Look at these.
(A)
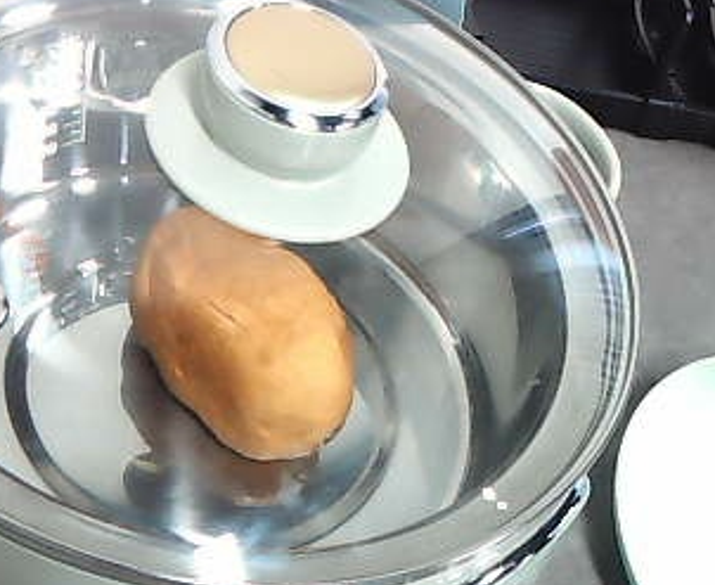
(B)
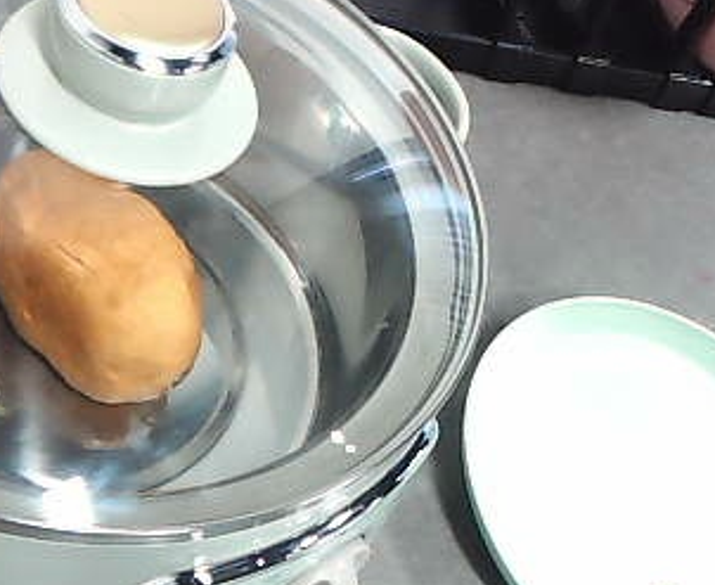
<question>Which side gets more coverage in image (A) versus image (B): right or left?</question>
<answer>left</answer>
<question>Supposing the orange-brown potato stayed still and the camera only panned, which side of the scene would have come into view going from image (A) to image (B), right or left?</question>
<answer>right</answer>
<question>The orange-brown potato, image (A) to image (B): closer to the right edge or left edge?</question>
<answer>left edge</answer>
